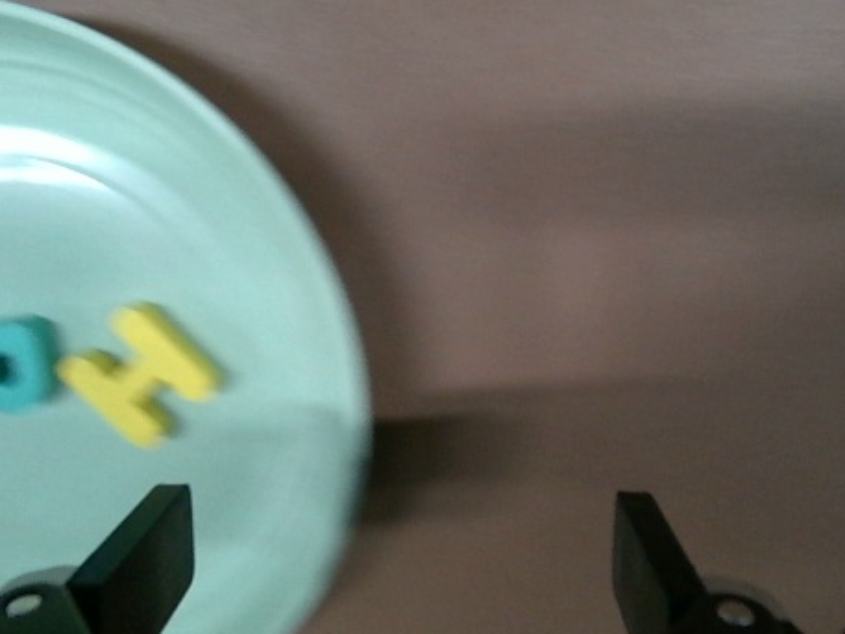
**Question:** Looking at the image, how far left or right of the fingertips is the mint green plate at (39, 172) in inches? No need to be exact.
**Answer:** Left by 4 in.

**Question:** Using the camera on the wrist, should the hand be nudged up or down to point right at the mint green plate?
**Answer:** Up.

